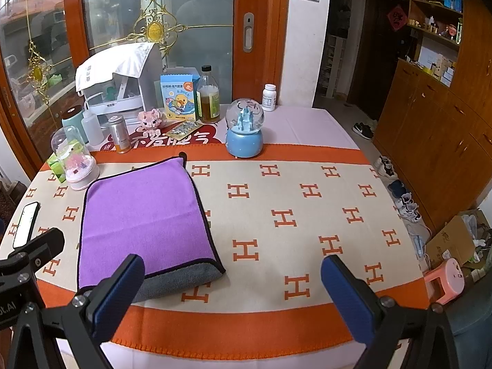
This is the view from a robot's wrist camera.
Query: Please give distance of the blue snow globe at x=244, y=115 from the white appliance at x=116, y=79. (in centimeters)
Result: 47.9 centimeters
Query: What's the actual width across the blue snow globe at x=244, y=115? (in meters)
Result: 0.086 meters
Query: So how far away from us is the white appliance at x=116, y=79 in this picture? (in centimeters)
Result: 56.5 centimeters
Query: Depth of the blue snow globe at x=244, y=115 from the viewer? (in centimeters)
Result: 50.3 centimeters
